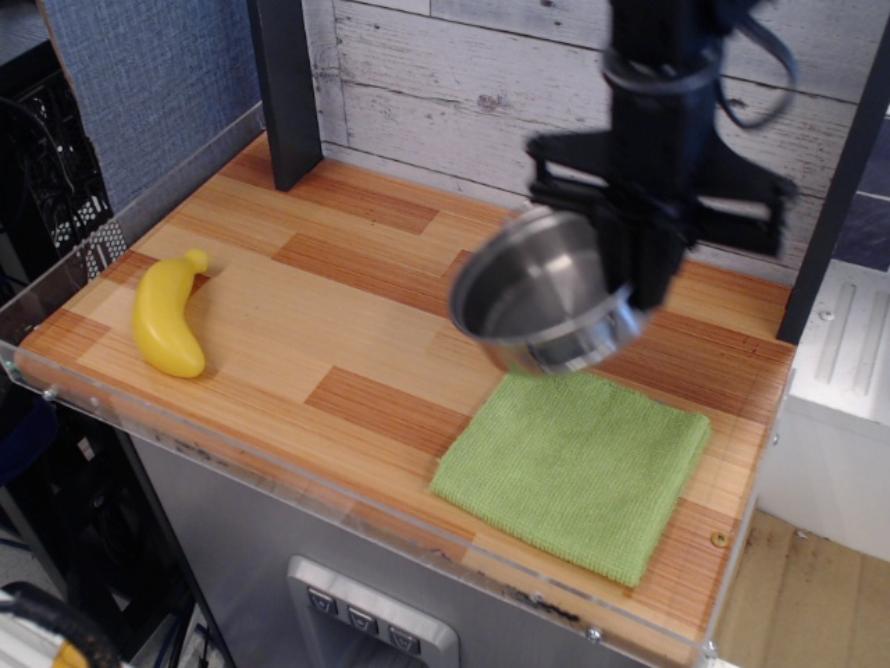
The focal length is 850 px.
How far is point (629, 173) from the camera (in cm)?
31.5
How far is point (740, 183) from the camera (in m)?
0.31
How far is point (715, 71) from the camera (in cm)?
27.8
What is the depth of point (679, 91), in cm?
27.5
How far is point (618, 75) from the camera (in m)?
0.28
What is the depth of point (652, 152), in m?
0.30
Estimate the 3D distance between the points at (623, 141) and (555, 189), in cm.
4.7
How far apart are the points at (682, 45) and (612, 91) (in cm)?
2.8
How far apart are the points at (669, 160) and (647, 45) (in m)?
0.04
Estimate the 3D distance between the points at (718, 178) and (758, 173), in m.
0.01
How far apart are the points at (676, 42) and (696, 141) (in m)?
0.05
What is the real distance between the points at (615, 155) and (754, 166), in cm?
5.2
